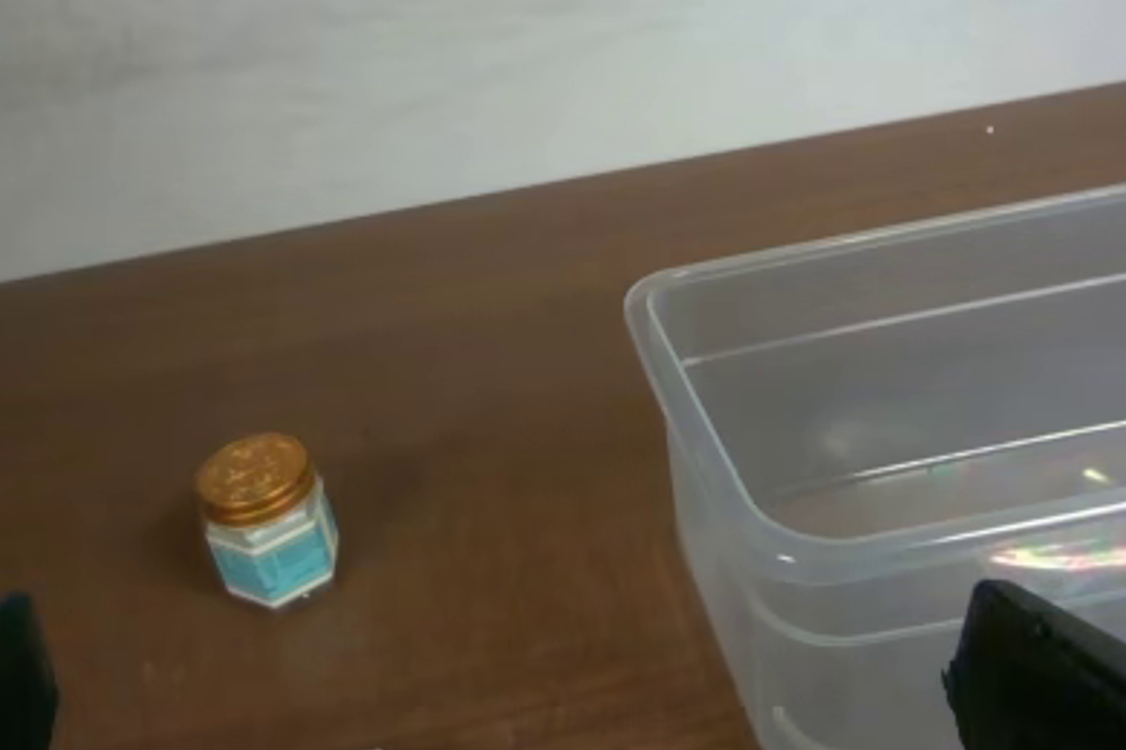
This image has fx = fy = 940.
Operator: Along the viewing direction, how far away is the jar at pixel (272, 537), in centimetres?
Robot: 31.5 cm
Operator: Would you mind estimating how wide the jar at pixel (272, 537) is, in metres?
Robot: 0.040 m
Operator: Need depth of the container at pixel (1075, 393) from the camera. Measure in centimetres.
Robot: 34.3 cm
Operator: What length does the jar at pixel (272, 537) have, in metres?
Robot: 0.058 m
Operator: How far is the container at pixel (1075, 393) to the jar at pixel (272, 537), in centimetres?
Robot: 29.3 cm
